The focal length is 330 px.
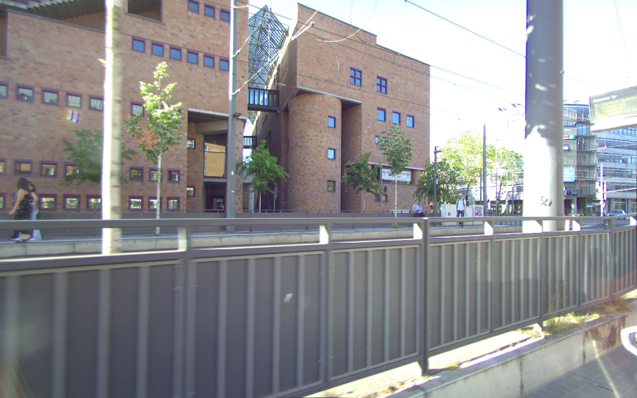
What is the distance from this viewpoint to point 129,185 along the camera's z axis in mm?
22787

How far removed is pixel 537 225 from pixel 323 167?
31.6 m

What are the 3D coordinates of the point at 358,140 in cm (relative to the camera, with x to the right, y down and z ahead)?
(435, -675, 3759)

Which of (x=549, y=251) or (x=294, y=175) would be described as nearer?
(x=549, y=251)

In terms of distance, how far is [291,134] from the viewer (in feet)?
116

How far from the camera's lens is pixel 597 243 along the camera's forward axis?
134 inches

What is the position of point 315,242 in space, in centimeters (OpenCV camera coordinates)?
(-19, 141, 1165)

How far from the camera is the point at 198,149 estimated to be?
28.5m

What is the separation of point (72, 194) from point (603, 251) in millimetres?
26093

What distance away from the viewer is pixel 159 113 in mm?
10982

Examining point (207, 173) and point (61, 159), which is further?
point (207, 173)

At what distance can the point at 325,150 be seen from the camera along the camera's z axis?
34.7m

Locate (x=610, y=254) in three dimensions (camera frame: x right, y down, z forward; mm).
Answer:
(3153, 554, 3558)

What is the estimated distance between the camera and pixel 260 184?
2421cm

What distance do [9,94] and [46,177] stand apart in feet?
16.6

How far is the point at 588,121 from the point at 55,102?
26889 mm

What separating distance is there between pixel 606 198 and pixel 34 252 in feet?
334

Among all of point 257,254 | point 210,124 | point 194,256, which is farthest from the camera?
point 210,124

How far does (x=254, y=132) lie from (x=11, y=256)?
66015 mm

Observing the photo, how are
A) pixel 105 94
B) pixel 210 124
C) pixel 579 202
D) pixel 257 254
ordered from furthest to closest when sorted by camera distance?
1. pixel 579 202
2. pixel 210 124
3. pixel 257 254
4. pixel 105 94

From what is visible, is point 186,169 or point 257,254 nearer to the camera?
point 257,254

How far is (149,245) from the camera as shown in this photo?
9.94m

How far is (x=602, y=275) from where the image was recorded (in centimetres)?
349
